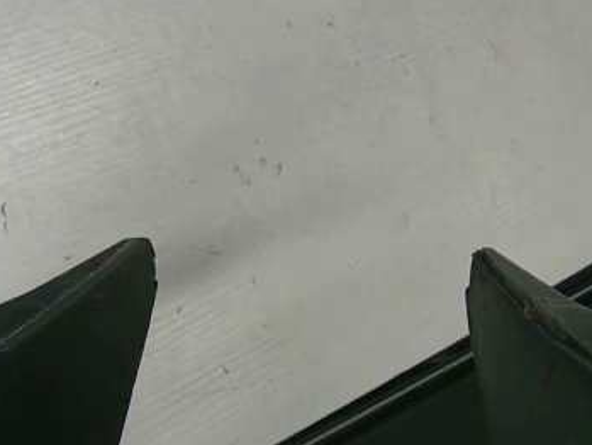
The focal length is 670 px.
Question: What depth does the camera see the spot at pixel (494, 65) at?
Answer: Roughly 332 millimetres

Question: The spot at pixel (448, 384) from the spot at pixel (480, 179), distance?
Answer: Roughly 104 millimetres

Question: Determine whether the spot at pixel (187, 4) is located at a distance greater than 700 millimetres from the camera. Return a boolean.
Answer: False

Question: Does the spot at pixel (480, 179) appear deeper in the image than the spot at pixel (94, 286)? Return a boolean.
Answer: True

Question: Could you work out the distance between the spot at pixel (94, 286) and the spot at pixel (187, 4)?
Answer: Roughly 200 millimetres

